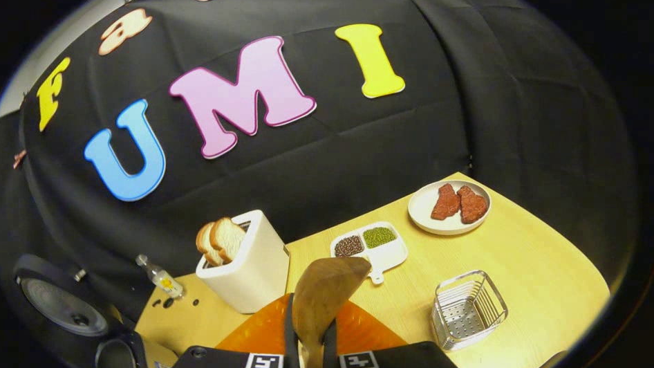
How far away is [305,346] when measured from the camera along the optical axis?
0.252 feet

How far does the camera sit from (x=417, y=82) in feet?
2.30

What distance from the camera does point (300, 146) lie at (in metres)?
0.66

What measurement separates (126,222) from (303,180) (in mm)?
677

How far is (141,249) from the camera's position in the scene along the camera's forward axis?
0.58m

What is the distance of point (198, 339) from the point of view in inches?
13.01

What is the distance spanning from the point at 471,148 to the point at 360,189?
57.8 cm

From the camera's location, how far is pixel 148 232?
57.7cm

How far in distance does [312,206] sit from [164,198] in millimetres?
498

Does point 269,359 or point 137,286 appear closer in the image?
point 269,359

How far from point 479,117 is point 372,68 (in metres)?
0.49

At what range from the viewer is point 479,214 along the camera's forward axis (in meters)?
0.41

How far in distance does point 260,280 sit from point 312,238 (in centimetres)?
24.5

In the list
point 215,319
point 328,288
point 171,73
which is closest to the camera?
point 328,288

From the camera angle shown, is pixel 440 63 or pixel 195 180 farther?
pixel 440 63

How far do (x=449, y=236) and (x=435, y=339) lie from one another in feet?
0.85

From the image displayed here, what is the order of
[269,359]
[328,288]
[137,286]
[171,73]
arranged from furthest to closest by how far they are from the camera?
[137,286] > [171,73] > [328,288] > [269,359]

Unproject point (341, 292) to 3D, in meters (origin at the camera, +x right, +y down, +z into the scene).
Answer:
(0.009, 0.061, 0.099)

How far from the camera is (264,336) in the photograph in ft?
0.25

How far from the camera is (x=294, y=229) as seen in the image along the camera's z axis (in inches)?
28.55

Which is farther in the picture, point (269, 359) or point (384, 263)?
point (384, 263)

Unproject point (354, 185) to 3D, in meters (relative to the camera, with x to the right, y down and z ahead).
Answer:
(0.092, 0.003, 0.739)

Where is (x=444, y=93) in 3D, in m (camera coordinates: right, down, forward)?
(0.490, -0.423, 0.745)
